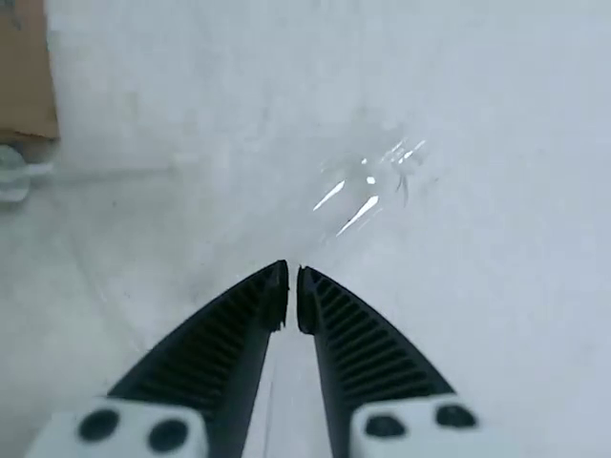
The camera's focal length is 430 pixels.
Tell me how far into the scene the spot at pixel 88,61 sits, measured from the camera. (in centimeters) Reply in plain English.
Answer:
The camera is separated from the spot at pixel 88,61 by 20.2 cm.
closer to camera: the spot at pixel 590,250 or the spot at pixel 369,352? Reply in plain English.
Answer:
Of the spot at pixel 590,250 and the spot at pixel 369,352, nearest the camera position is the spot at pixel 369,352.
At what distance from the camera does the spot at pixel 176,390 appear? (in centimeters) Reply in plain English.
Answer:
The spot at pixel 176,390 is at a depth of 8.6 cm.
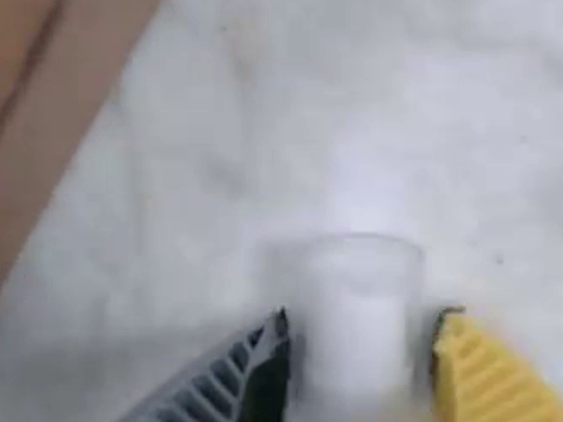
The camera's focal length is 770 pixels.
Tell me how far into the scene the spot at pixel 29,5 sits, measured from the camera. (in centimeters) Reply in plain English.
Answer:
The camera is separated from the spot at pixel 29,5 by 13.0 cm.
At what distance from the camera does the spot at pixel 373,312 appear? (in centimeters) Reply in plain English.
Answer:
The spot at pixel 373,312 is at a depth of 12.6 cm.
